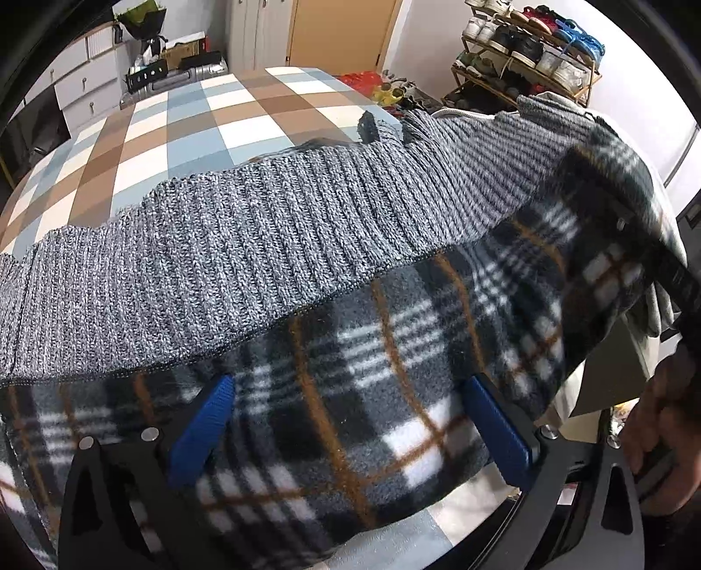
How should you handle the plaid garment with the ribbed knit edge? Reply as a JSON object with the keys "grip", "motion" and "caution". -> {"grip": "pinch the fabric gently but firmly", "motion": "lift slowly and smoothly", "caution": "avoid snagging or stretching the knit"}
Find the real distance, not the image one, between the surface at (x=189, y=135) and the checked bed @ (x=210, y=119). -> 4.4 cm
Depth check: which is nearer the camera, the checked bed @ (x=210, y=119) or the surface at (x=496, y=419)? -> the surface at (x=496, y=419)
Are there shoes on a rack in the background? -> Yes, there are.
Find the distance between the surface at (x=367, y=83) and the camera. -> 118.5 cm
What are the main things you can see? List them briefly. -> Plaid garment with grey knit trim, checked bedding, shoe rack, drawers, door, a hand
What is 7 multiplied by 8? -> 56
